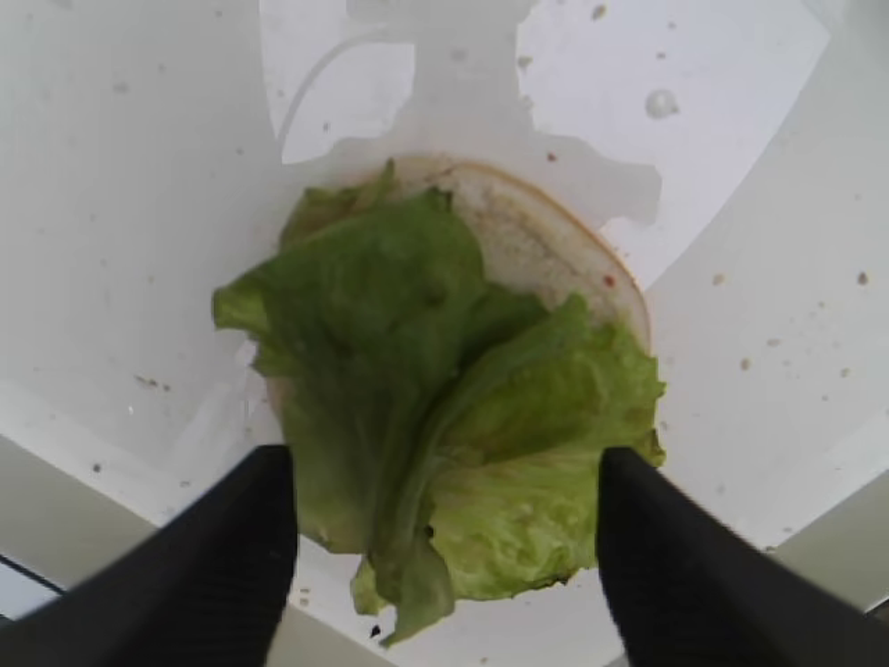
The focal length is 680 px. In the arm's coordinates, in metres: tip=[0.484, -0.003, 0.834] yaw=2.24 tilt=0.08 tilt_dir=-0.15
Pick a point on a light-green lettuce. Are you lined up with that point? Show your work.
Light-green lettuce: pixel (445, 418)
Going straight down, the gripper lands at: (451, 444)
Gap right in the picture ≈ -0.001 m
Gap up in the picture ≈ 0.006 m
Picture right, in the arm's axes = (cos(yaw), sin(yaw)) = (cos(2.24), sin(2.24)) = (-0.620, 0.784)
Picture up, in the arm's axes = (-sin(yaw), cos(yaw)) = (-0.784, -0.620)
Move = gap right × picture right + gap up × picture up = -0.001 × (-0.620, 0.784) + 0.006 × (-0.784, -0.620) = (-0.004, -0.005) m
Target = tip + move = (0.484, -0.003) + (-0.004, -0.005) = (0.480, -0.008) m
Distance to move = √((-0.004)² + (-0.005)²) = 0.006 m
Lined up (within 0.02 m)? 0.006 < 0.02, so yes
